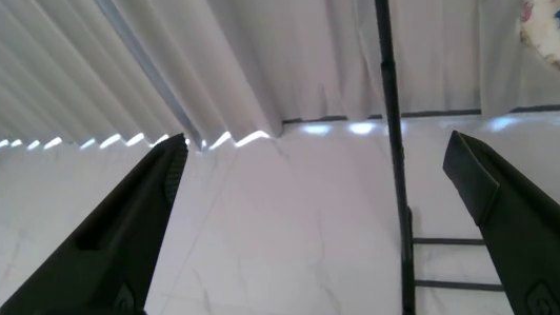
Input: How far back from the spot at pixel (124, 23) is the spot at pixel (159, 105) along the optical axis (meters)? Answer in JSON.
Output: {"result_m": 0.31}
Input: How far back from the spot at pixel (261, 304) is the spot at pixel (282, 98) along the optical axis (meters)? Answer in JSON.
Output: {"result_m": 0.46}
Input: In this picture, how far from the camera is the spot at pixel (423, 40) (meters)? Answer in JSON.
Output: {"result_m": 1.25}
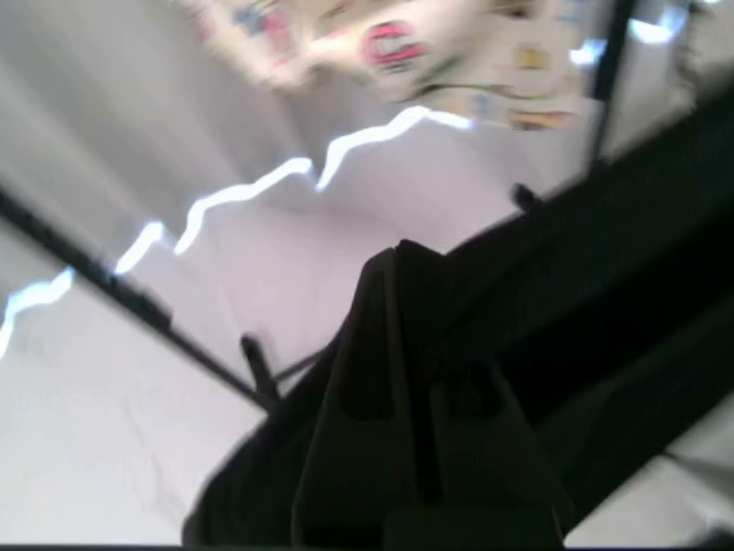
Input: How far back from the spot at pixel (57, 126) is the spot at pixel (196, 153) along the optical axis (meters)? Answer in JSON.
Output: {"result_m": 0.21}
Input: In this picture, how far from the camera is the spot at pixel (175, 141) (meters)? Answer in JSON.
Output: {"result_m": 1.24}
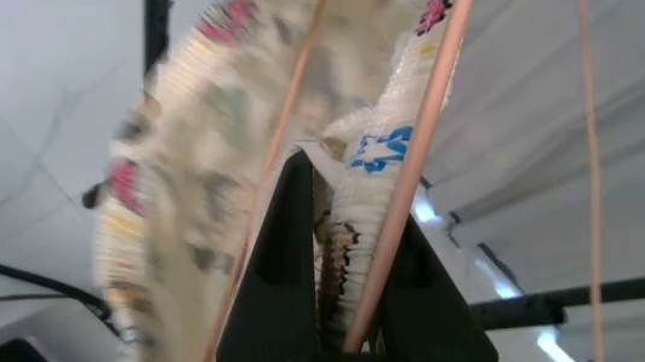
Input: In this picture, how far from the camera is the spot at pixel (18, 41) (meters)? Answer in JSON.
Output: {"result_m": 1.06}
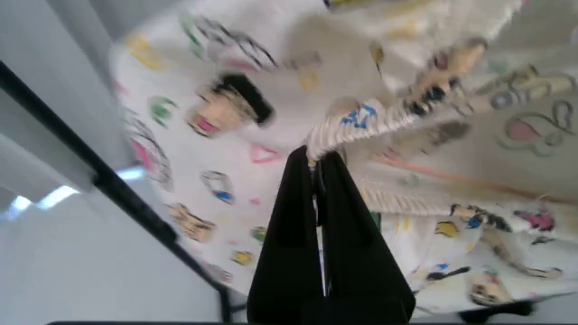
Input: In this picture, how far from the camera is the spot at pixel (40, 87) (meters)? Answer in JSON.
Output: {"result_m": 1.03}
